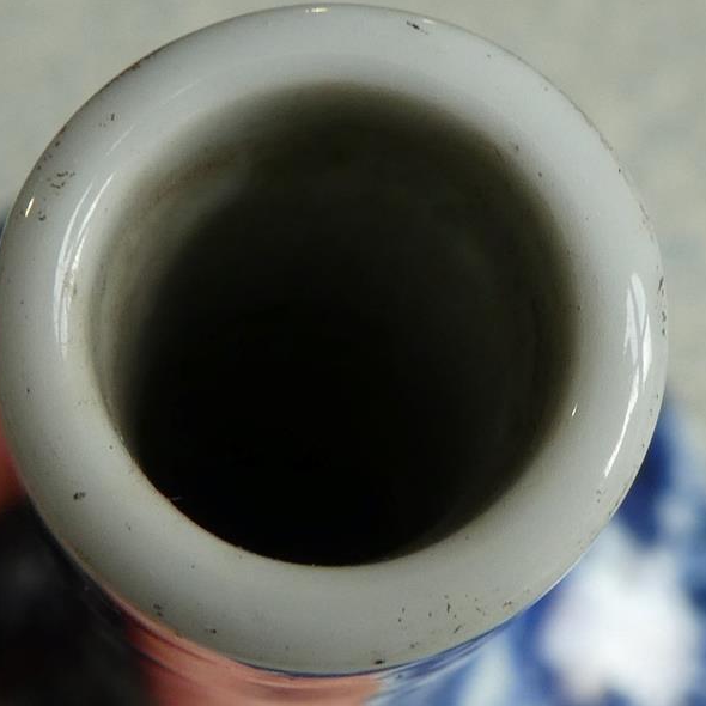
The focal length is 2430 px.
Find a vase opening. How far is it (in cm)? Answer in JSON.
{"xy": [334, 323], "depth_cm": 11.7}
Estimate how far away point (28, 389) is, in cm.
9.6
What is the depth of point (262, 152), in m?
0.105
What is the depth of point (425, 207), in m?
0.106
